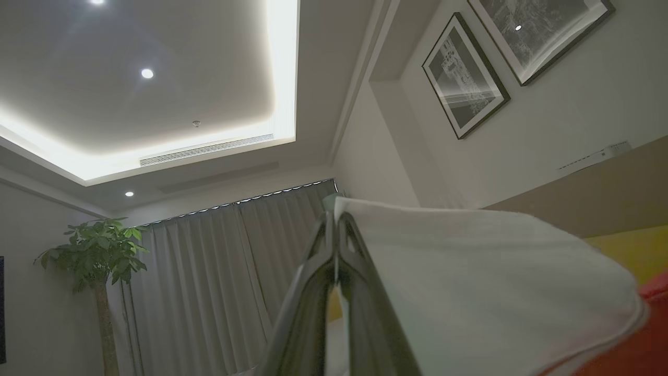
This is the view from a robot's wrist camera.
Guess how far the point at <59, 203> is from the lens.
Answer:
2.39m
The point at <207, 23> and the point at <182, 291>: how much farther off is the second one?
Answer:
1.46m
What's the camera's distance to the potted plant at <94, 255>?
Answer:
2.27m
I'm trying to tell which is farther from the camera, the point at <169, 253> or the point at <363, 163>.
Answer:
The point at <169, 253>
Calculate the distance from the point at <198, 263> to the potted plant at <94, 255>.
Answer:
1.10m
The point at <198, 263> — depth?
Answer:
3.20m
